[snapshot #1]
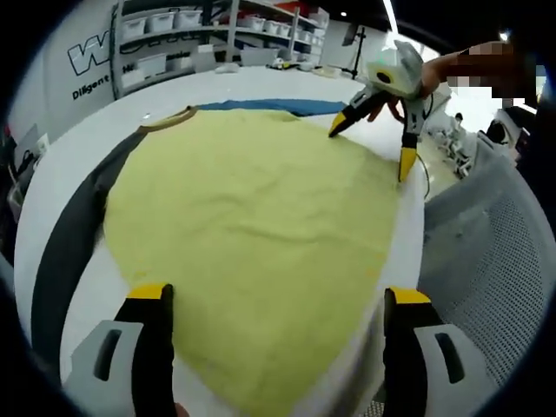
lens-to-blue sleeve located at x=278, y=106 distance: 38 cm
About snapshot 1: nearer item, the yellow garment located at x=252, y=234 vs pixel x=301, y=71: the yellow garment located at x=252, y=234
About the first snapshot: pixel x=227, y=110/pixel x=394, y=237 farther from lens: pixel x=227, y=110
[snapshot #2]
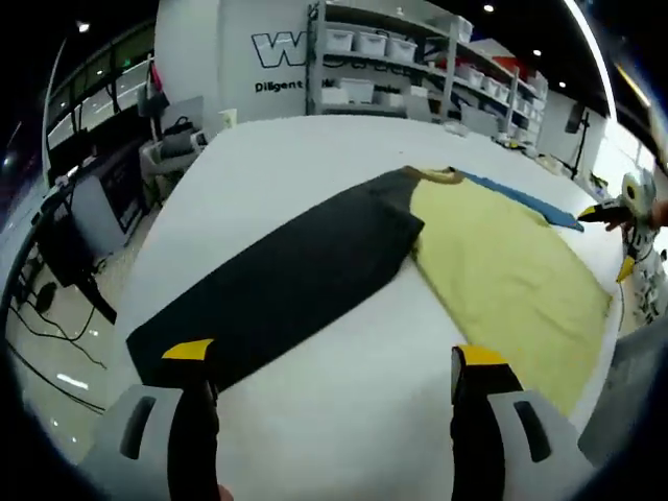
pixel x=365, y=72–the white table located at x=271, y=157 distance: 258 cm
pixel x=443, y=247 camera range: 22 cm
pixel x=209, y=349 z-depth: 9 cm
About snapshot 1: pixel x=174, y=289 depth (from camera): 11 cm
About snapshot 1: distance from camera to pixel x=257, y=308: 11 cm
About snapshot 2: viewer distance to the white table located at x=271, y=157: 41 cm
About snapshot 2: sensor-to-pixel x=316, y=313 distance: 16 cm
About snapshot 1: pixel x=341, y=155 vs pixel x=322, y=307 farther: pixel x=341, y=155
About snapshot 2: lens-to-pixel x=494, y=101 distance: 237 cm
